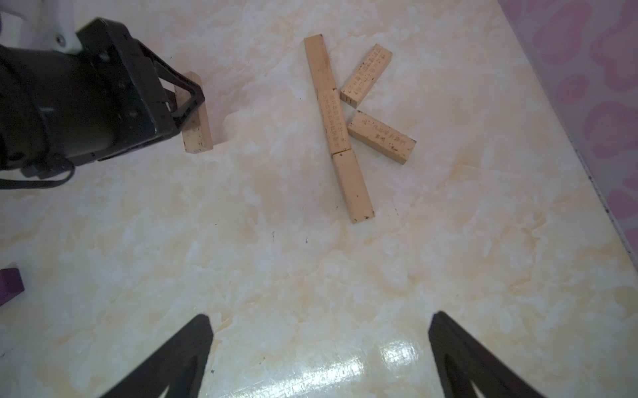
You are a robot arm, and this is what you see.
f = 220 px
Check whether the distance from the camera to the surface at (x=555, y=137) is below 100 mm.
Answer: No
Is the surface at (x=338, y=340) at a shallower depth than the surface at (x=89, y=59)?
Answer: No
the surface at (x=360, y=257) further from lens than the surface at (x=116, y=165)
Answer: No
How far off is the surface at (x=363, y=242) from whoever took this picture, in mm? Digits only.
Answer: 247
Find the distance between the surface at (x=51, y=344) and the camera. Report lengths in mm. Digits only.
Answer: 245
How much distance lies between the surface at (x=89, y=59) and the surface at (x=360, y=257), point to point, in mm? Digits only.
Answer: 259
distance from the surface at (x=116, y=165) to the surface at (x=363, y=242), in mm? Digits only.
Answer: 317
